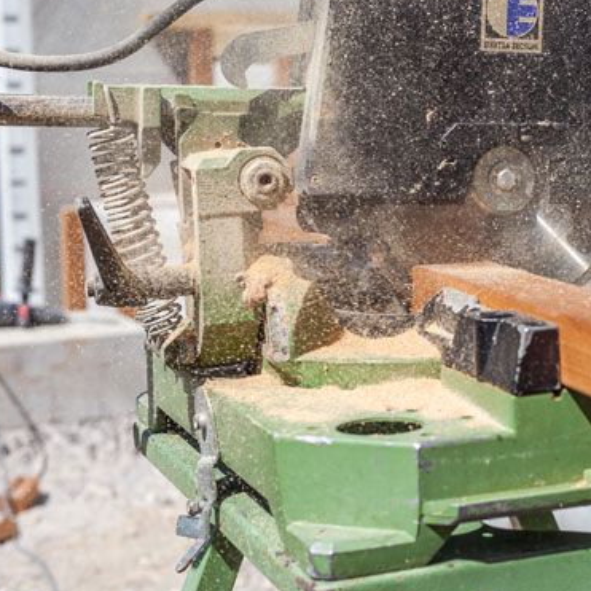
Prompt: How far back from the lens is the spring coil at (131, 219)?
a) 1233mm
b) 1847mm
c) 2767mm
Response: b) 1847mm

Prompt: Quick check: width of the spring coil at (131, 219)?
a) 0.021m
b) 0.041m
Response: b) 0.041m

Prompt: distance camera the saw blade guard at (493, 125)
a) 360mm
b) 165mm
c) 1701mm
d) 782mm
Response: c) 1701mm

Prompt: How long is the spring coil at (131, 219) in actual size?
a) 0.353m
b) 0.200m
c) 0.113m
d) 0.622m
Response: b) 0.200m

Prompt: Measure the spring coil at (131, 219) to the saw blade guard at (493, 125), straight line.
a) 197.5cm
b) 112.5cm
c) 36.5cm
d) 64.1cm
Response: c) 36.5cm

